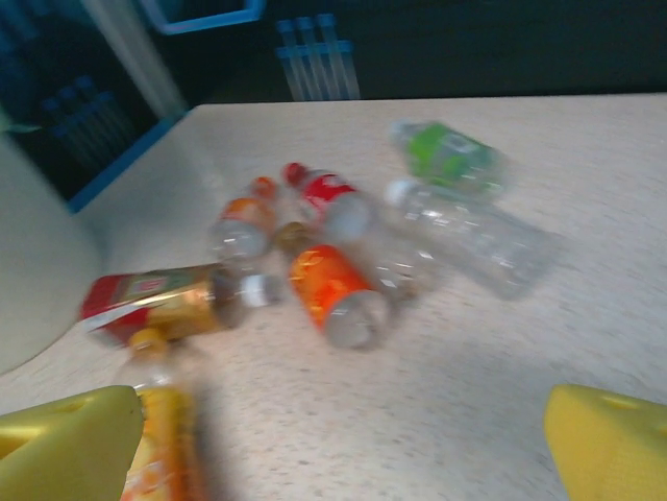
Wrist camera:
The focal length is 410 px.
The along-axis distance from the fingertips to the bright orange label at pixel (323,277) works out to 0.222 m.
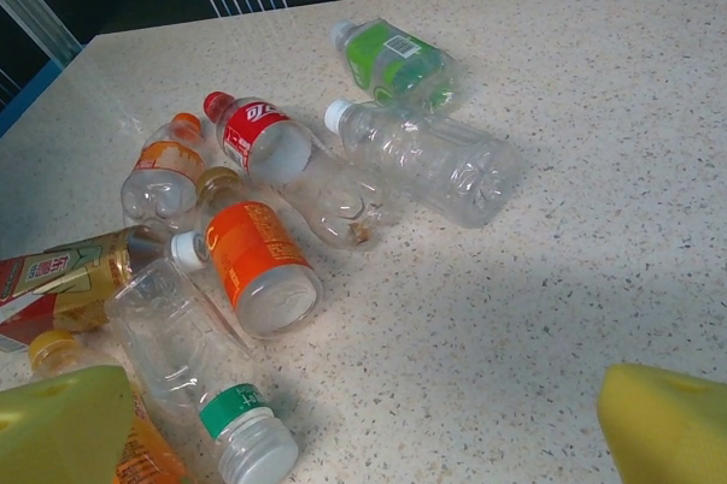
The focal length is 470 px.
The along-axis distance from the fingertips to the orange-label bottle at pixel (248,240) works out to 0.204 m.
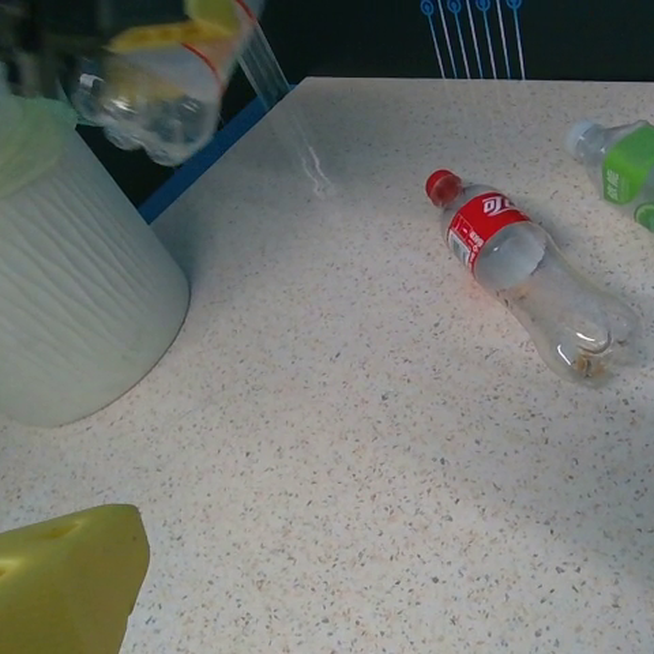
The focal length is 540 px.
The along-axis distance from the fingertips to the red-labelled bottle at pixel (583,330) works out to 0.233 m.
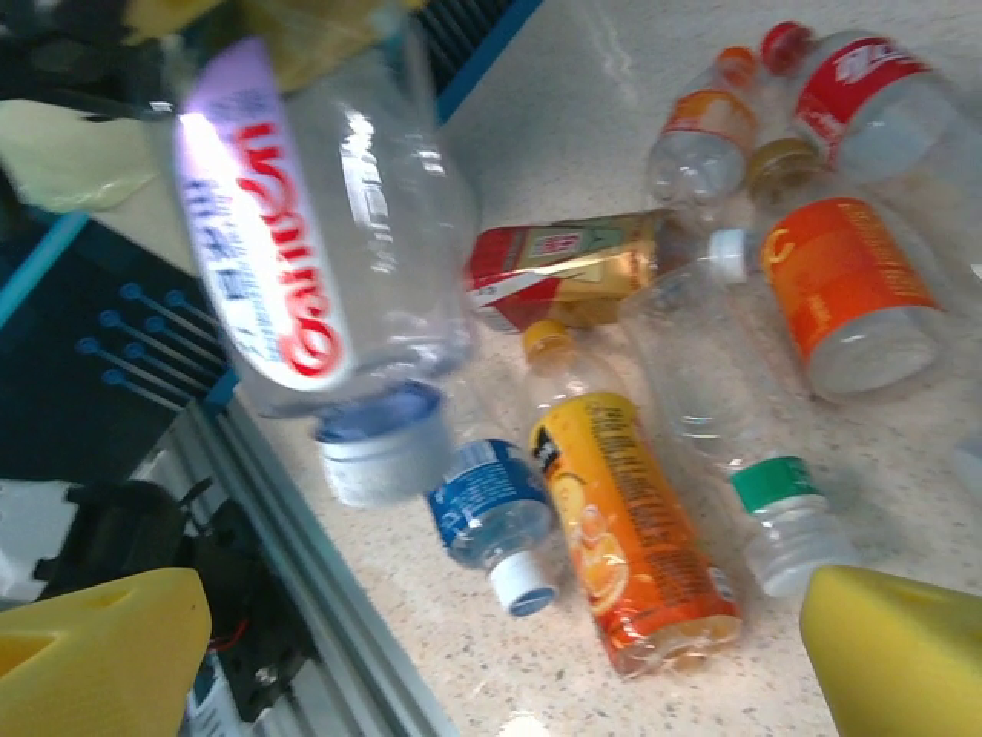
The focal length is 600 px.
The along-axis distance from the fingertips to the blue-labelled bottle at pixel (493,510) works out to 0.180 m.
